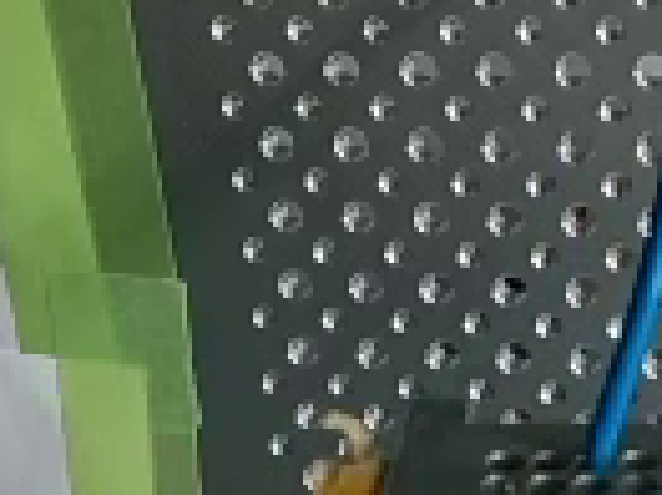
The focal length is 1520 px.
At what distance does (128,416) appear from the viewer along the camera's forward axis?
0.456 metres

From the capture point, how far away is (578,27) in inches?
14.69

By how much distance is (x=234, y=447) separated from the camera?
1.473 ft

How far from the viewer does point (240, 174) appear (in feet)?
1.368

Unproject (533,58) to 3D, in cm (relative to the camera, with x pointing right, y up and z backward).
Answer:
(5.0, 4.8, -37.9)

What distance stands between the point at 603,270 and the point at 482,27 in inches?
2.77

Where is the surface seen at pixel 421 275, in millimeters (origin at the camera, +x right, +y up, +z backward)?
(24, -7, -411)

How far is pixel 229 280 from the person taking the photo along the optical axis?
429 mm

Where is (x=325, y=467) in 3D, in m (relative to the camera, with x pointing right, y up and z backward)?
(-0.002, -0.063, -0.442)

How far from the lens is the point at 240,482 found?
0.453m

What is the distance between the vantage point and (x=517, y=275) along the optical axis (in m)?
0.402

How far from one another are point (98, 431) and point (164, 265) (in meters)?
0.060

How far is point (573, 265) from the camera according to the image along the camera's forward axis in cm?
39.6

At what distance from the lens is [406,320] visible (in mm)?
417
